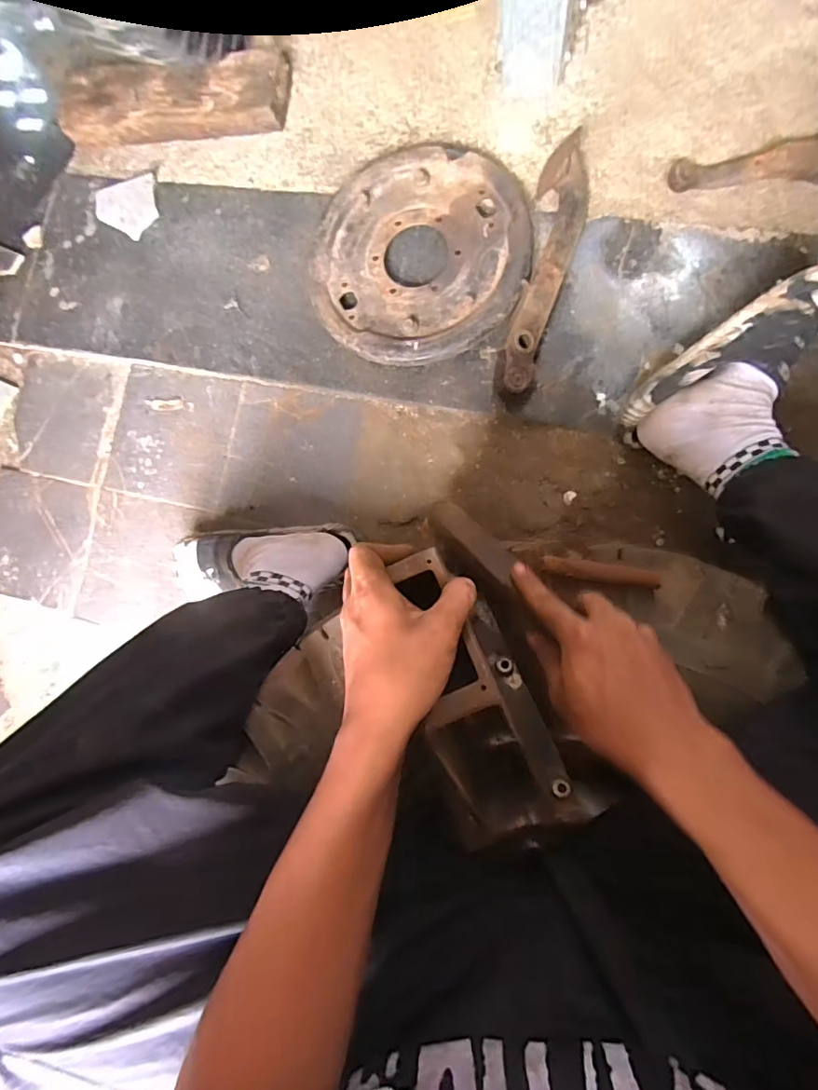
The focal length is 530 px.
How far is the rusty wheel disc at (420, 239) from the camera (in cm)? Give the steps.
Edges: (420, 143), (420, 365)
Physical size ≈ 30.2 cm
Apparent size = 365 - 143 = 222 px
Depth = focal length × physical size / apparent size = 530 × 30.2 / 222 = 72.1 cm
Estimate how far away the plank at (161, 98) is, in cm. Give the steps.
Edges: (58, 110), (290, 87)
Physical size ≈ 34.4 cm
Apparent size = √((290 - 58)² + (110 - 87)²) = 233 px
Depth = focal length × physical size / apparent size = 530 × 34.4 / 233 = 78.2 cm
